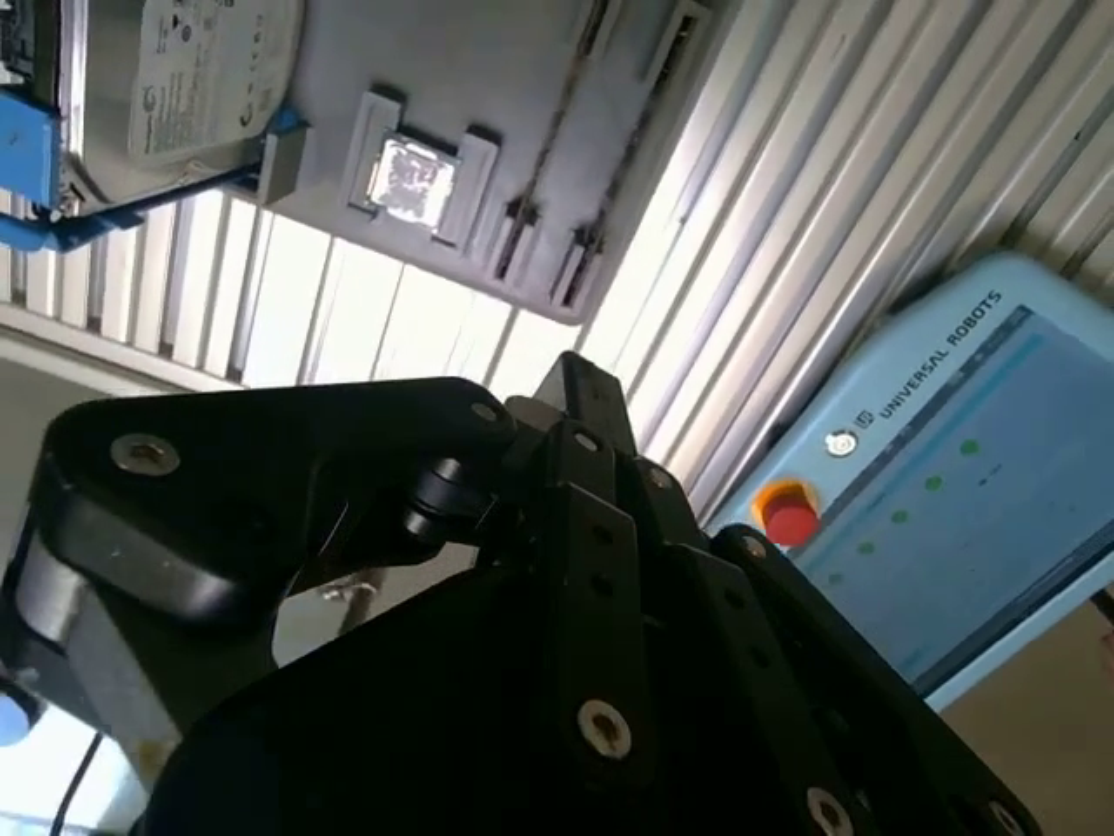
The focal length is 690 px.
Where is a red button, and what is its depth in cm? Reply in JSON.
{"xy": [791, 521], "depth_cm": 37.2}
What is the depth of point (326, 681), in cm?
6.3
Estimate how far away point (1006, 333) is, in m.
0.339
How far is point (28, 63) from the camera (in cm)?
18.2
